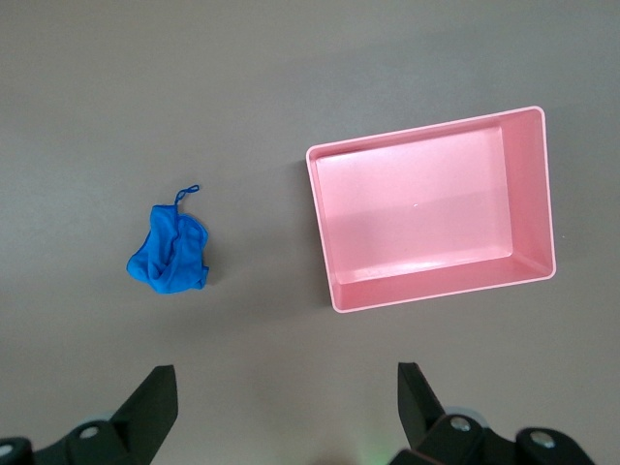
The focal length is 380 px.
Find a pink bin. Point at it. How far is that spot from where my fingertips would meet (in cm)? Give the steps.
Where the fingertips would meet: at (287, 370), depth ≈ 16.4 cm
Pink bin: at (436, 210), depth ≈ 61.5 cm
Forward = object depth − fingertip depth = 61.5 − 16.4 = 45.1 cm
Right of the fingertips ≈ 21.4 cm
Down from the fingertips ≈ -9.8 cm
Straight-line distance = √(forward² + right² + down²) = √(45.1² + 21.4² + (-9.8)²) = 50.9 cm
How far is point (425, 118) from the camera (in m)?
0.592
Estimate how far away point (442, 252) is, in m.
0.627
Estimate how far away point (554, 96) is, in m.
0.582
